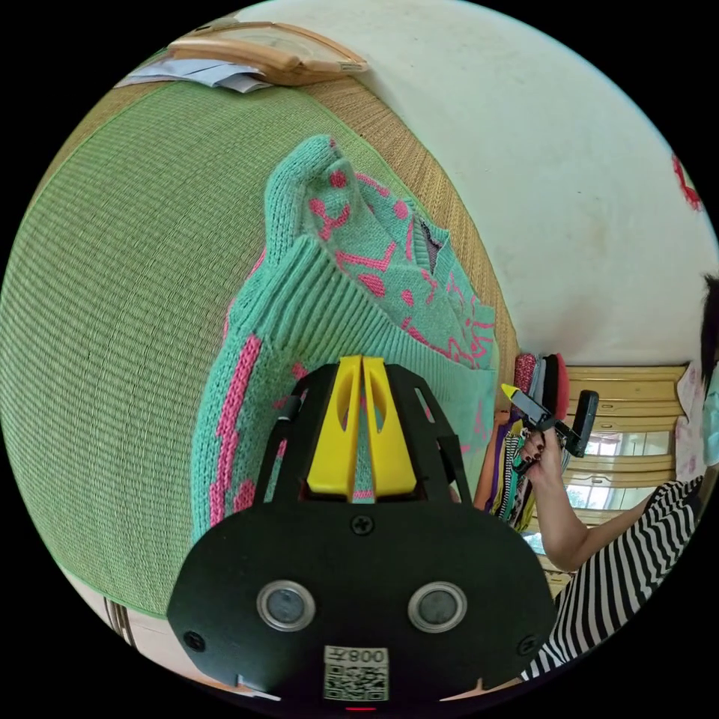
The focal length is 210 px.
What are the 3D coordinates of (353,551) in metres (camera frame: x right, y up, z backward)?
(-0.003, -0.046, -0.040)

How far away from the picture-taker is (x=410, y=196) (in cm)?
27.8

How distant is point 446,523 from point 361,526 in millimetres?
23

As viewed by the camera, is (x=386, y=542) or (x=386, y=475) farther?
(x=386, y=475)

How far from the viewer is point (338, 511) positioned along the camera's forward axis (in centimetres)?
5.0

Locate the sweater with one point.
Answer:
(337, 299)

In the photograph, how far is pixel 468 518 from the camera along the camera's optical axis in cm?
4.6

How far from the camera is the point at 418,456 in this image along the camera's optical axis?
0.231 feet

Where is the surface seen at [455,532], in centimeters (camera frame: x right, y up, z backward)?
(2.5, -4.4, -4.3)

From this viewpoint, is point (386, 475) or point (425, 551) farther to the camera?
point (386, 475)

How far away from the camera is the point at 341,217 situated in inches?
6.43

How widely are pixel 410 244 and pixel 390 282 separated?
8.6 cm

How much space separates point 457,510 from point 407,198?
35.9 centimetres

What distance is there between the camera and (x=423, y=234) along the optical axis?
0.29 metres

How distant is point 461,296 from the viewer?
382 millimetres

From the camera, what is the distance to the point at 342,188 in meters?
0.15

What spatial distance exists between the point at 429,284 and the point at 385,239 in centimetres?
8.0

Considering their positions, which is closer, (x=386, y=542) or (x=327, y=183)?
(x=386, y=542)
